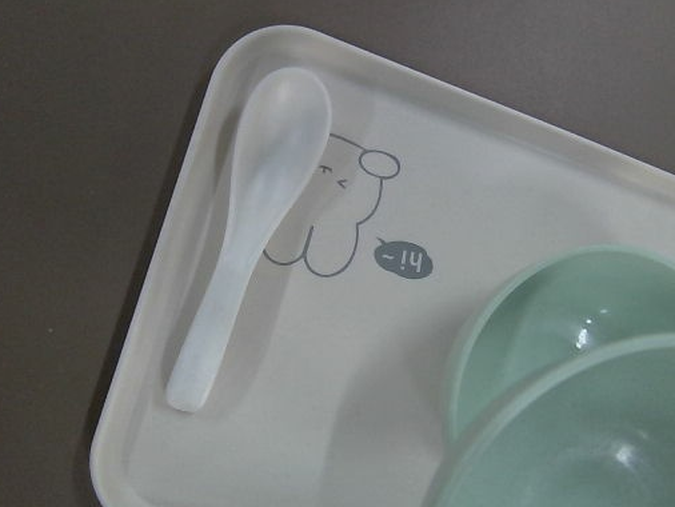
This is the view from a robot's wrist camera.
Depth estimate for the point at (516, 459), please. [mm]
Its depth is about 186 millimeters.
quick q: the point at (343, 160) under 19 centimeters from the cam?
no
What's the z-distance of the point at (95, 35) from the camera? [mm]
Depth: 263 millimeters.
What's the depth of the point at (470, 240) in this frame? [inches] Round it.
Looks like 11 inches.
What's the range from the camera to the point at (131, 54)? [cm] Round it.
It's about 27 centimeters away.
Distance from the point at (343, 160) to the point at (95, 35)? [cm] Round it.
Roughly 11 centimeters.
